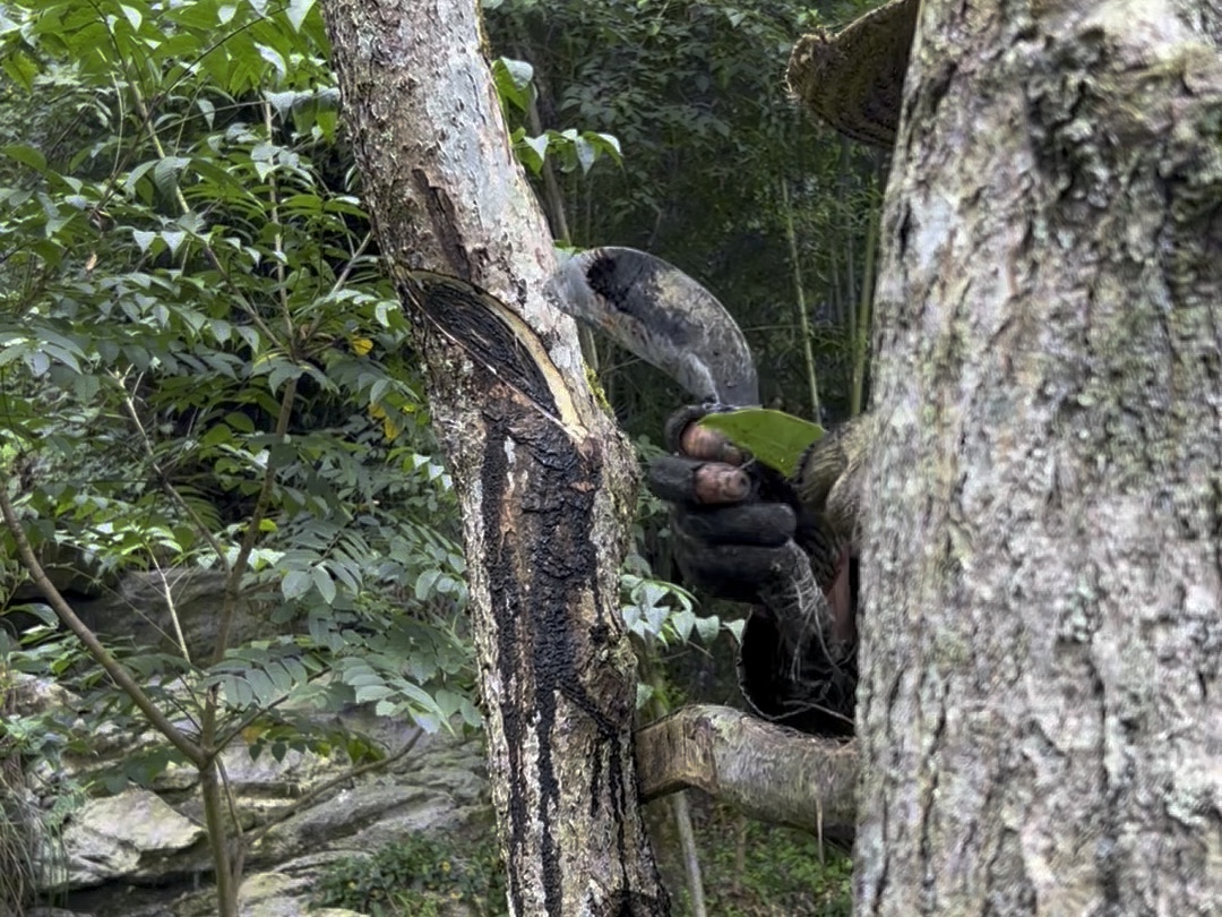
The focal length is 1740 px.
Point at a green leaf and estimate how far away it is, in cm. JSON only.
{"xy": [767, 436], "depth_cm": 90.2}
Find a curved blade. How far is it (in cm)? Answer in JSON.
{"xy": [661, 319], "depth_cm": 93.5}
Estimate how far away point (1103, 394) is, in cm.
65.5
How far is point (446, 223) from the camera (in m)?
1.008
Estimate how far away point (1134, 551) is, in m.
0.652
